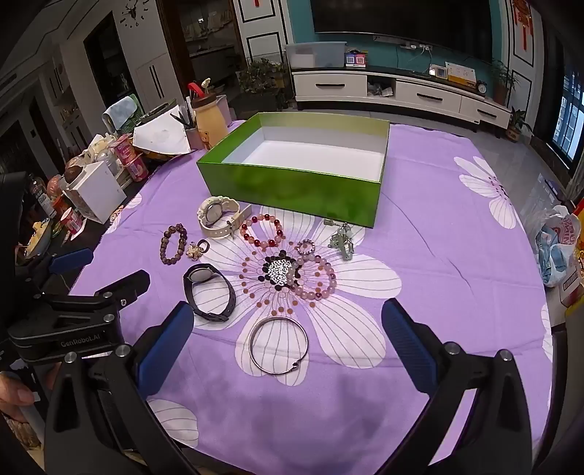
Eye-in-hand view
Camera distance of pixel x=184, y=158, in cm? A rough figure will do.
~51 cm
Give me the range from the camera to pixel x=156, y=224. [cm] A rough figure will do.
~35 cm
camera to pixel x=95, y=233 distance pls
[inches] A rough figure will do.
~15 in
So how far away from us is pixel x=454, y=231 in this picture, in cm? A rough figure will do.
~26 cm
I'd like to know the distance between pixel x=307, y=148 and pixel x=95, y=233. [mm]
~523 mm
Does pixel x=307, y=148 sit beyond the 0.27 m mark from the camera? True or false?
true
